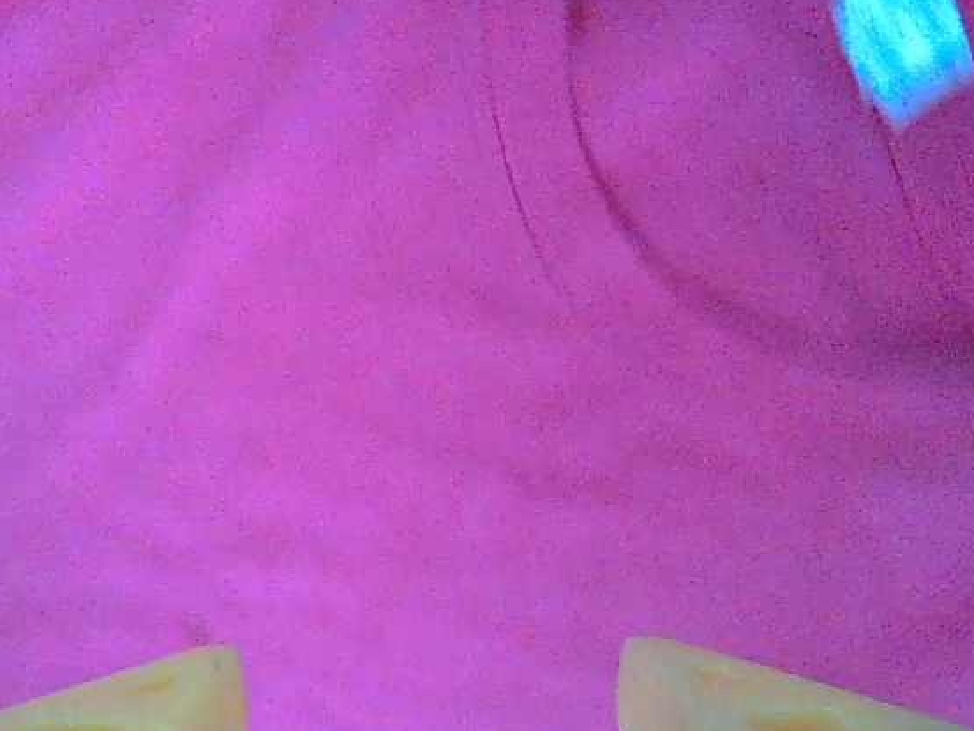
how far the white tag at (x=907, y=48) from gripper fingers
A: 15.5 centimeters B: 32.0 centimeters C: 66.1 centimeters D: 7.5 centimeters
A
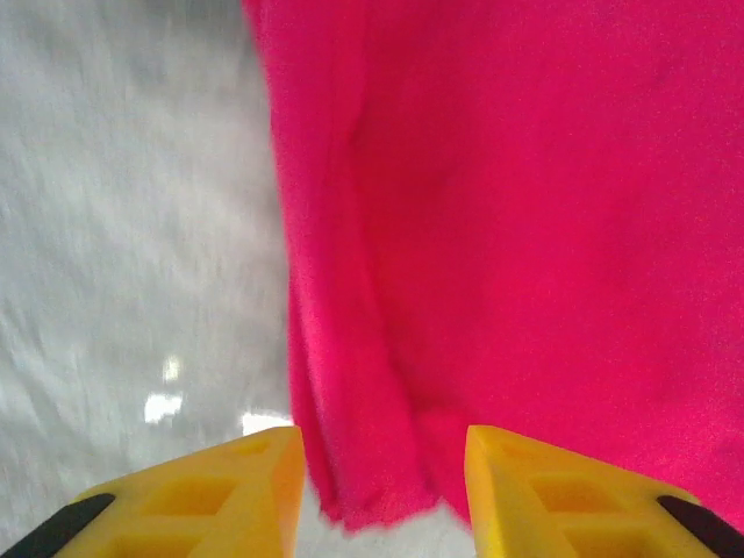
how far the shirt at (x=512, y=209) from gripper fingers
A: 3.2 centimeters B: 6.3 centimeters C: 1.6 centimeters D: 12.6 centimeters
D
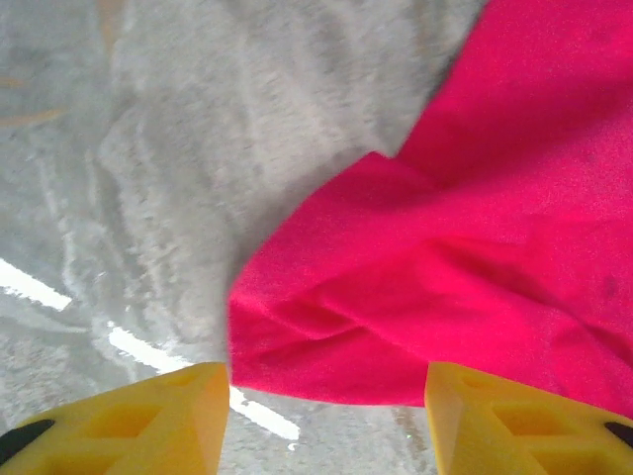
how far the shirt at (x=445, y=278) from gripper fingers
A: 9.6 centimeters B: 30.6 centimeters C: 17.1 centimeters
A
